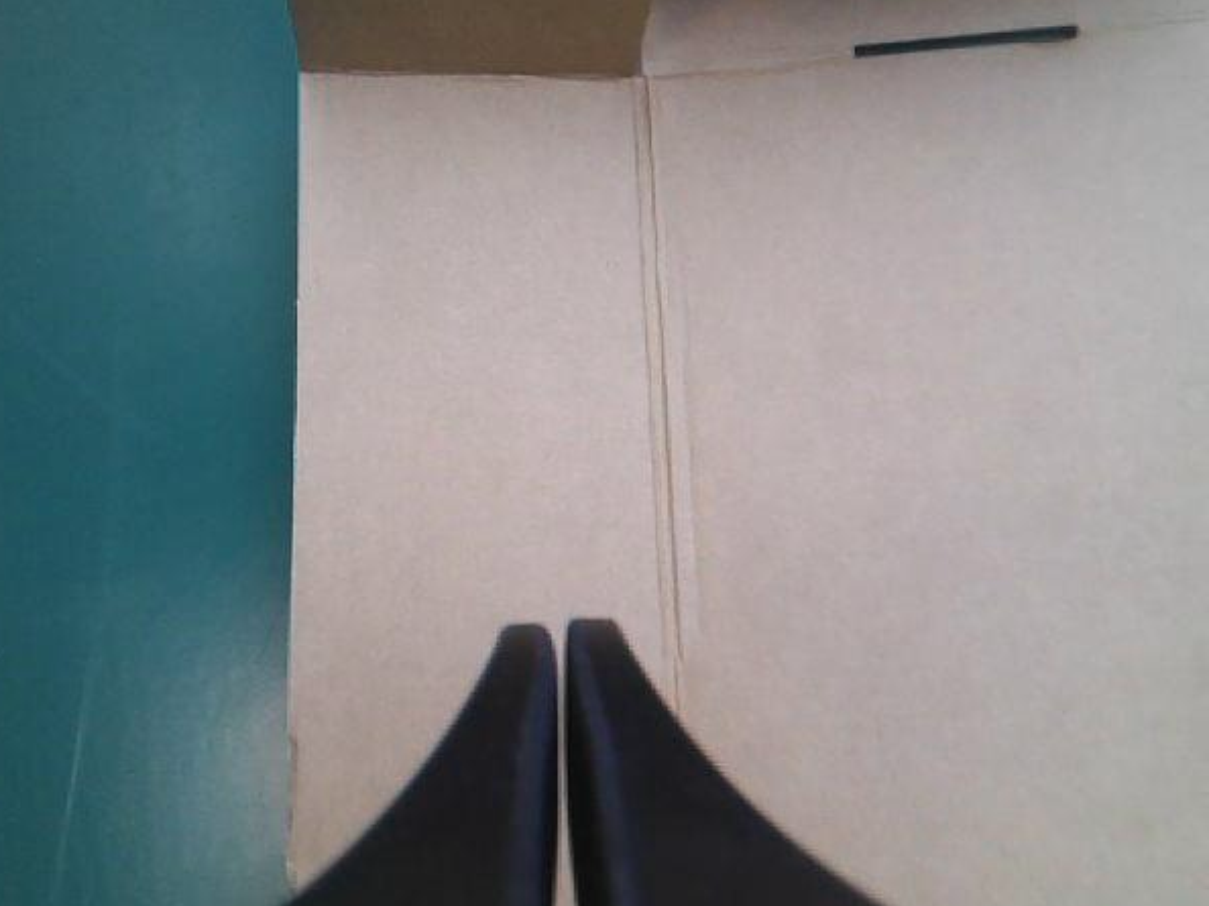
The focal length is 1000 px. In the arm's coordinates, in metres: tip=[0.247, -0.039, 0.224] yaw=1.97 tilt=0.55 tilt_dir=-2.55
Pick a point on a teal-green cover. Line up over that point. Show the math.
Teal-green cover: at (102, 137)
Spot straight below the gripper: (621, 646)
Gap right in the image ~ -0.151 m
Gap up in the image ~ 0.154 m
Image right, in the arm's axes = (cos(yaw), sin(yaw)) = (cos(1.97), sin(1.97)) = (-0.389, 0.921)
Image up, in the arm's axes = (-sin(yaw), cos(yaw)) = (-0.921, -0.389)
Move = gap right * image right + gap up * image up = -0.151 * (-0.389, 0.921) + 0.154 * (-0.921, -0.389) = (-0.083, -0.199) m
Target = tip + move = (0.247, -0.039) + (-0.083, -0.199) = (0.164, -0.238) m
Length of the move = sqrt((-0.083)**2 + (-0.199)**2) = 0.216 m
Lined up before moving (within 0.02 m)? 0.216 >= 0.02, so no
